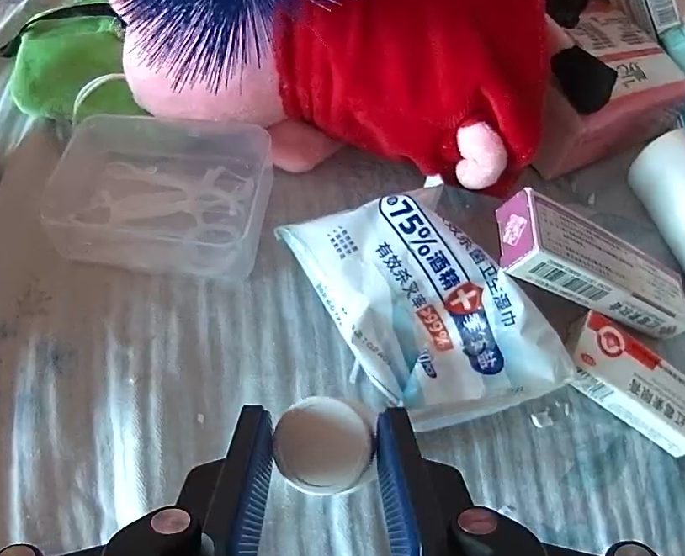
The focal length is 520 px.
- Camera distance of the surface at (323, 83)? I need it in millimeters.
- It's about 186 mm away.
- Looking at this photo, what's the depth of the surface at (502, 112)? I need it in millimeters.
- The depth is 174 mm.
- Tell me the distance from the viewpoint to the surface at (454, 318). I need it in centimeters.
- Depth: 17.3 cm.
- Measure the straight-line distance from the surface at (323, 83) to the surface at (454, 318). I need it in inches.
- That's roughly 3.9 in.
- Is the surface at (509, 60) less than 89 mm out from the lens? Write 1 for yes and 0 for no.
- 0
